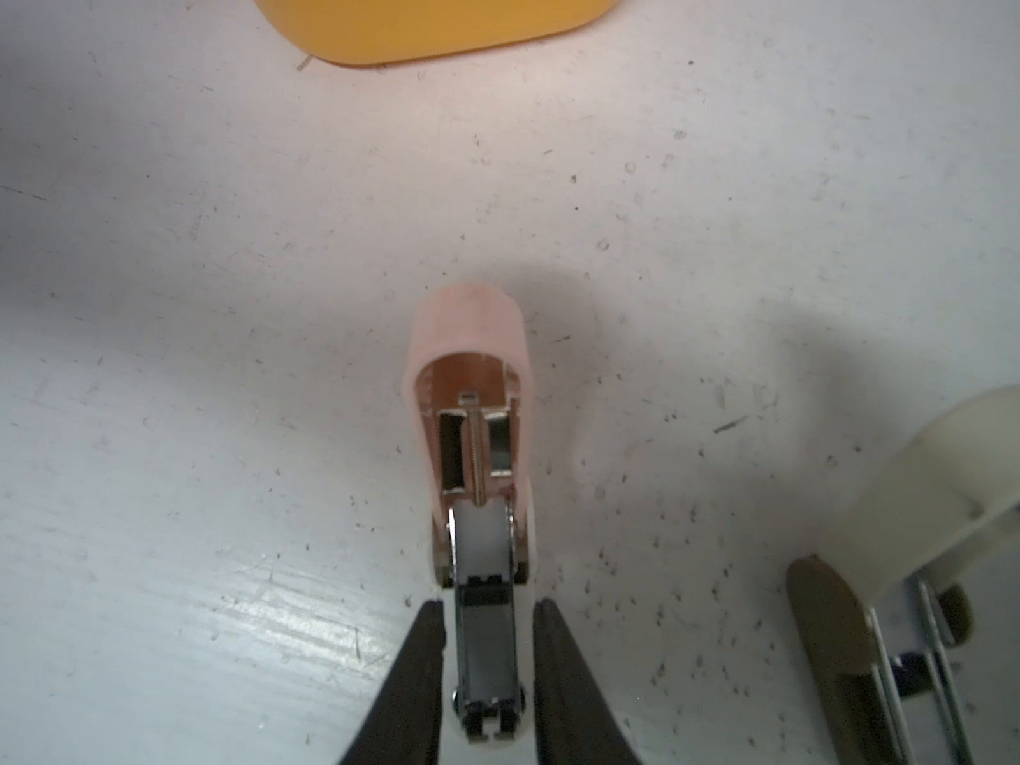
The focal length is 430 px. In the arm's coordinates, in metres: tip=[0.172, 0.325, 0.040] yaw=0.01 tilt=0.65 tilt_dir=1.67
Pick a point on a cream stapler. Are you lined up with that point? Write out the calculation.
Cream stapler: pixel (952, 477)
Going straight down, the gripper lands at: (487, 604)
Gap right in the image ≈ 0.083 m
Gap up in the image ≈ 0.029 m
Image right, in the arm's axes = (cos(yaw), sin(yaw)) = (cos(0.01), sin(0.01)) = (1.000, 0.010)
Image up, in the arm's axes = (-sin(yaw), cos(yaw)) = (-0.010, 1.000)
Move = gap right × image right + gap up × image up = 0.083 × (1.000, 0.010) + 0.029 × (-0.010, 1.000) = (0.083, 0.030) m
Target = tip + move = (0.172, 0.325) + (0.083, 0.030) = (0.255, 0.355) m
Length of the move = √(0.083² + 0.030²) = 0.088 m
Lined up (within 0.02 m)? 0.088 ≥ 0.02, so no
